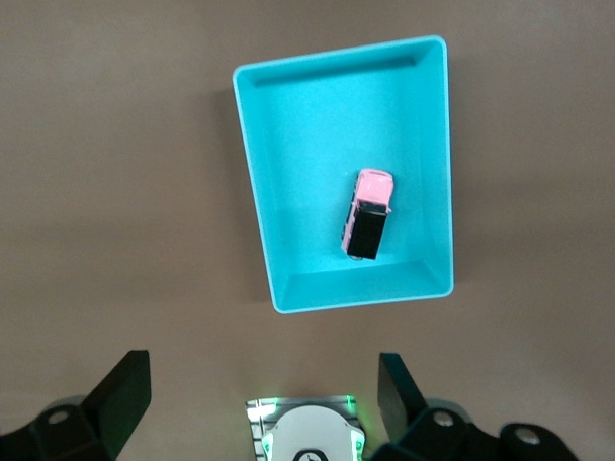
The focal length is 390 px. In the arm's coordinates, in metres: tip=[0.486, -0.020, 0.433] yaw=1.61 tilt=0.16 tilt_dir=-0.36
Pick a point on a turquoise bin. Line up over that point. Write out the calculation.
Turquoise bin: pixel (330, 114)
Where the gripper would land: (301, 183)
Offset right in the image ~ 0.042 m
Offset up in the image ~ 0.097 m
Image right, in the arm's axes = (cos(yaw), sin(yaw)) = (cos(1.61), sin(1.61)) = (-0.039, 0.999)
Image up, in the arm's axes = (-sin(yaw), cos(yaw)) = (-0.999, -0.039)
Move = offset right * image right + offset up * image up = 0.042 * (-0.039, 0.999) + 0.097 * (-0.999, -0.039) = (-0.099, 0.038) m
Goal = tip + move = (0.486, -0.020) + (-0.099, 0.038) = (0.387, 0.018) m
Length of the move = sqrt((-0.099)**2 + 0.038**2) = 0.106 m
Already lined up (within 0.02 m)? 0.106 >= 0.02, so no
